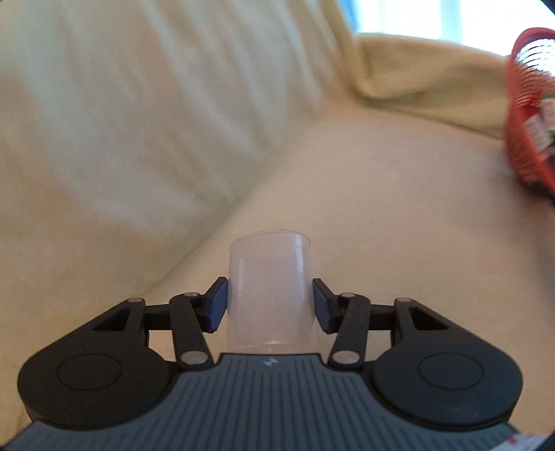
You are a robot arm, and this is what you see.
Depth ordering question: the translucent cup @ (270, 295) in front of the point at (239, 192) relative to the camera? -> Yes
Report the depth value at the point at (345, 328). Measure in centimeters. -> 7.7
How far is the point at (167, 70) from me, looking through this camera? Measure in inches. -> 7.6
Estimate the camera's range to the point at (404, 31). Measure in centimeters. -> 41.1
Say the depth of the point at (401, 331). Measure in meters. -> 0.071
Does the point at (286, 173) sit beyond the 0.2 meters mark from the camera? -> Yes
